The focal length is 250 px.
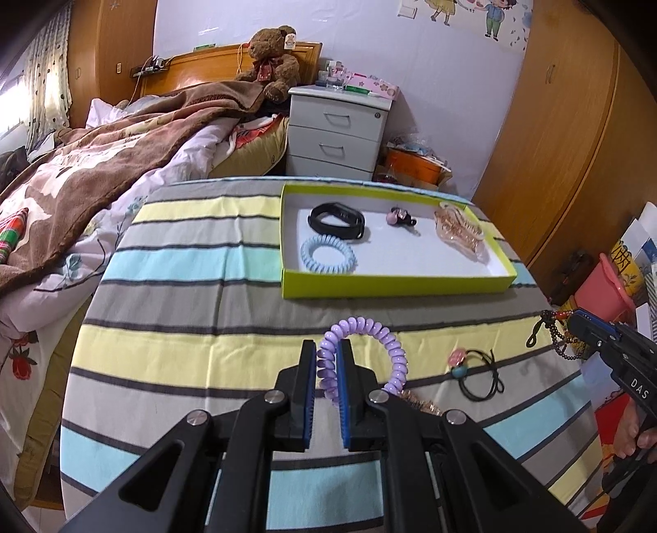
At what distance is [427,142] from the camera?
45.38 inches

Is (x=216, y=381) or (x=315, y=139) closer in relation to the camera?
(x=216, y=381)

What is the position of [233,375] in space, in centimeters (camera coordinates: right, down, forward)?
(-6.6, 6.8, 16.7)

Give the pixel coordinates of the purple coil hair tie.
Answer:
[369,352]

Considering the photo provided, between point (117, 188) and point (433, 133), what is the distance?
1428 millimetres

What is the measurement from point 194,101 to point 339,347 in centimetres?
120.0

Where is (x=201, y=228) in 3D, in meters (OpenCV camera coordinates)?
(-0.145, -0.063, 0.267)

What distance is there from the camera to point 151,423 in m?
0.128

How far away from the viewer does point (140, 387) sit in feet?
0.468

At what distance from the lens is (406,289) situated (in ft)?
0.751

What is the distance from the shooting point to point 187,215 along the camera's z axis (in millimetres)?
280

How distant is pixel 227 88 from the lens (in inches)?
30.89

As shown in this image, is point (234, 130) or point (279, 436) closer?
point (279, 436)

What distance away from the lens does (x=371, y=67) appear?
957 mm

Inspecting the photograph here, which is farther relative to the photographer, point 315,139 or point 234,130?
point 315,139

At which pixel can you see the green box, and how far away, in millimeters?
(393,282), 217 millimeters

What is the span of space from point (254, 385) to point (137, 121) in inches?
50.68

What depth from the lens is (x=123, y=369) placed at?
0.147 metres

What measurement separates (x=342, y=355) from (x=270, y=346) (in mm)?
98

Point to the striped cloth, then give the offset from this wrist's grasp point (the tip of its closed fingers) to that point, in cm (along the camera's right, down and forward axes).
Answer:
(197,311), offset (-10.9, -1.0, 6.6)
